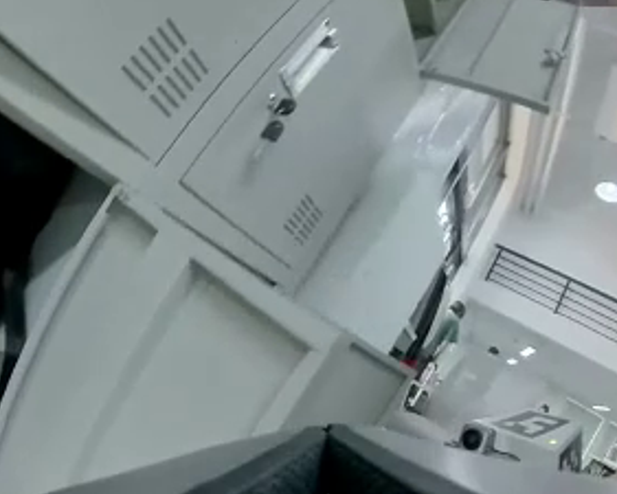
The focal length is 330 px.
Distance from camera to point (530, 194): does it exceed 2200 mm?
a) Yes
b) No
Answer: a
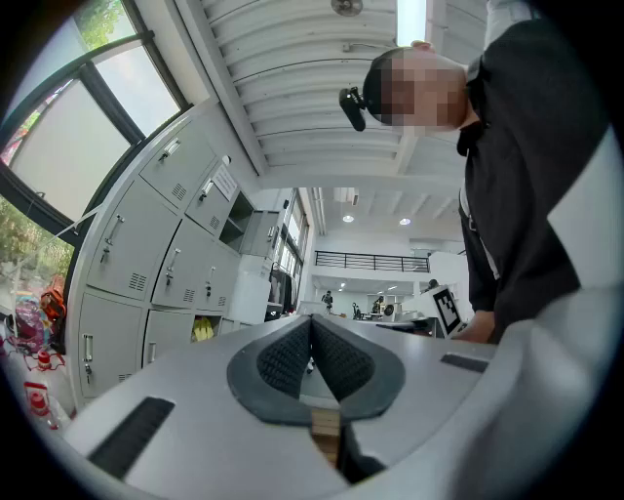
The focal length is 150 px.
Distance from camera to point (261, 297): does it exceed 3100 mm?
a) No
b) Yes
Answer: a
